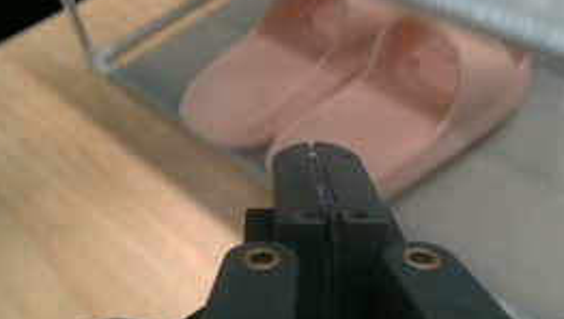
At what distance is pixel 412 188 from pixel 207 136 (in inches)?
6.13

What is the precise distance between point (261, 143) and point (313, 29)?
0.125m

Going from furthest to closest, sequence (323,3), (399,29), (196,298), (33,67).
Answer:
(33,67) → (323,3) → (399,29) → (196,298)

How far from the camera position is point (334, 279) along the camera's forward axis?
0.266ft

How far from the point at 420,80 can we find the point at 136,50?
27.3 cm

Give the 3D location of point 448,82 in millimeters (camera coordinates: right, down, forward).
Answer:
(134, -62, 379)

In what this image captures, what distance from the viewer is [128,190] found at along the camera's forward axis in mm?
352

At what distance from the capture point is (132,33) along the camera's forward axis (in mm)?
473

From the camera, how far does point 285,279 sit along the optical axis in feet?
0.227

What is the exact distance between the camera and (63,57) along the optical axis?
0.463 m

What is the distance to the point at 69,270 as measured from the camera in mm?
312

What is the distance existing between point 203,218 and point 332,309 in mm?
260

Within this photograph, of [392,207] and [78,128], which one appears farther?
[78,128]

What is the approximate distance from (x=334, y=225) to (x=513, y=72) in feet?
1.086

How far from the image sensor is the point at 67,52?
1.536 feet

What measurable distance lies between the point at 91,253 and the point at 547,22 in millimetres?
296

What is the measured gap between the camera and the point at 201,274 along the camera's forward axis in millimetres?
305

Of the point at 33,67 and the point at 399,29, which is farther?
the point at 33,67

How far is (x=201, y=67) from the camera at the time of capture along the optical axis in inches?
17.16

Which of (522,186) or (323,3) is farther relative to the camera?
(323,3)

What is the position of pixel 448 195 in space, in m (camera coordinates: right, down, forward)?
(0.118, 0.025, 0.332)

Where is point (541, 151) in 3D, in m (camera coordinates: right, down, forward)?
(0.194, -0.006, 0.353)

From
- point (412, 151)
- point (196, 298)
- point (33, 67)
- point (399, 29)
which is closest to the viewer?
point (196, 298)
